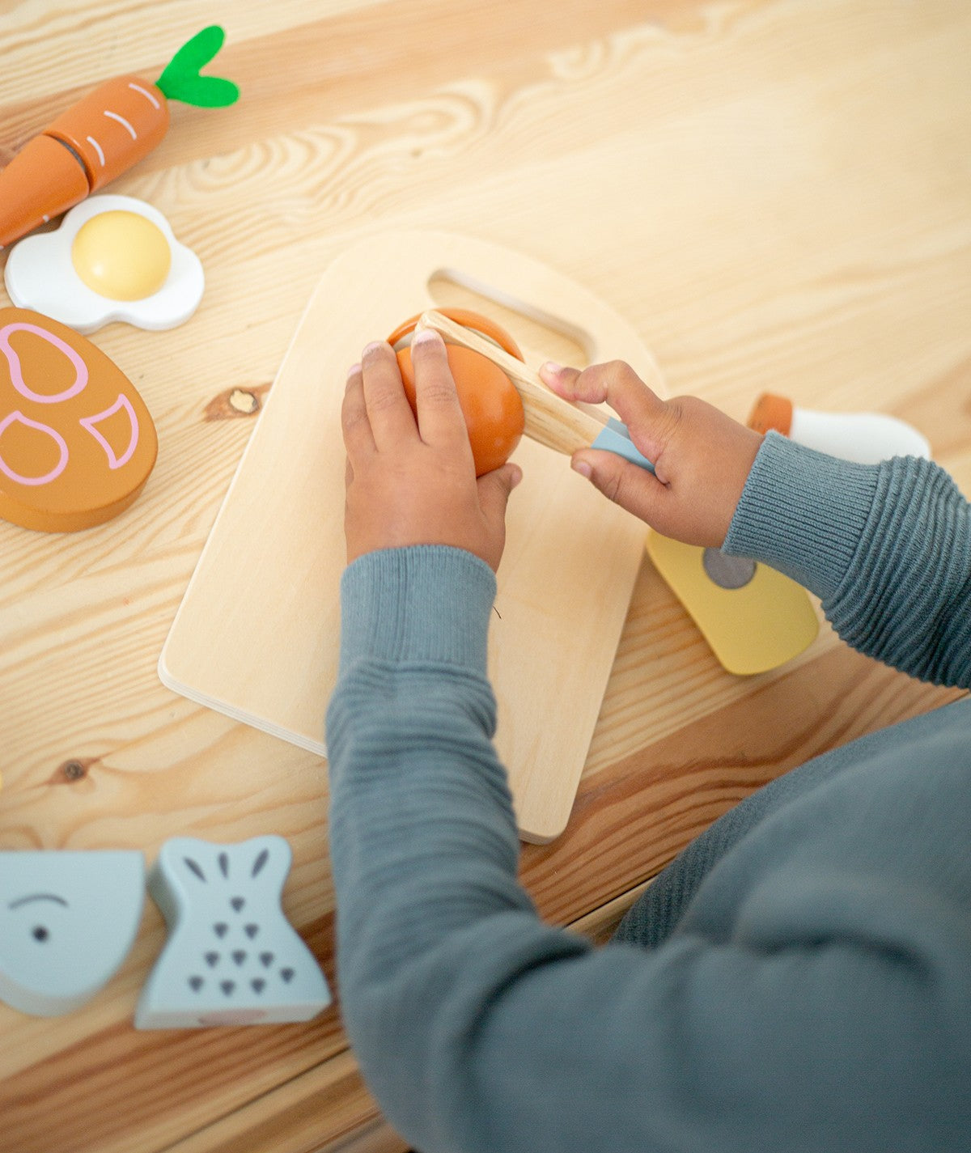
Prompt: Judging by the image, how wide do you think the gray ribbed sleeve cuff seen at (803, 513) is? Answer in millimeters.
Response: 51mm.

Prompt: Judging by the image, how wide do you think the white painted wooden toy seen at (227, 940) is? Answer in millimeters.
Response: 54mm.

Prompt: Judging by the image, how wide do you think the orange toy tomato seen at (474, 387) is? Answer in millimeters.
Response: 57mm.

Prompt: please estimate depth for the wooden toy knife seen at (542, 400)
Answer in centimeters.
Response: 48.5cm.

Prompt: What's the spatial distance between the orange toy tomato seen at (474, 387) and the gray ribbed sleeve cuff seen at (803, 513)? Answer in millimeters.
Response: 126mm.

